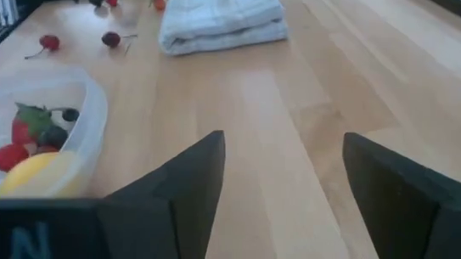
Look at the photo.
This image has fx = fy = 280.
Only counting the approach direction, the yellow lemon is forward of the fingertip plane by 0.070 m.
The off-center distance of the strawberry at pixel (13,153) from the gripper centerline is 0.220 m to the left.
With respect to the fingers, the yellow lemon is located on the left.
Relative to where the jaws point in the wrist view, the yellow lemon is 0.051 m down.
